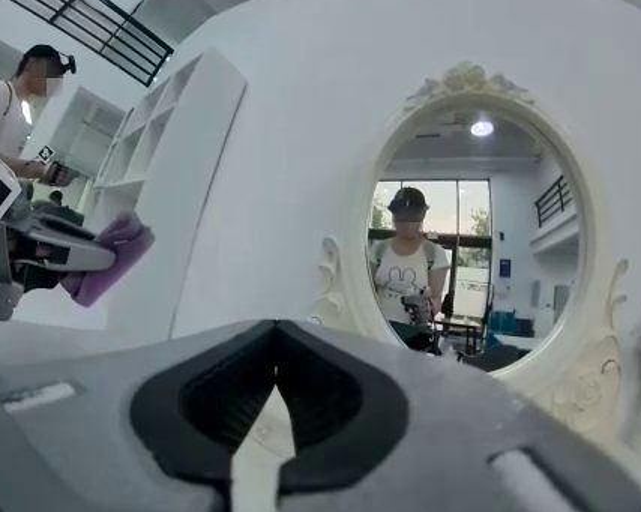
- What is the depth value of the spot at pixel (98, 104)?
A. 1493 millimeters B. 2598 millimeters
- A
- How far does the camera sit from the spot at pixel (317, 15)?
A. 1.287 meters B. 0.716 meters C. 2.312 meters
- B
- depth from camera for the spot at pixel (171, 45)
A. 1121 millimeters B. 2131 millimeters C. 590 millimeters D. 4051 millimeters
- B
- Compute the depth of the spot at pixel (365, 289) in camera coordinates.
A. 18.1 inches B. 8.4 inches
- A
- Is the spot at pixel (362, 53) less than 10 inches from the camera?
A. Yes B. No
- B
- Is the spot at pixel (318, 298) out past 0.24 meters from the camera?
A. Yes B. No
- A
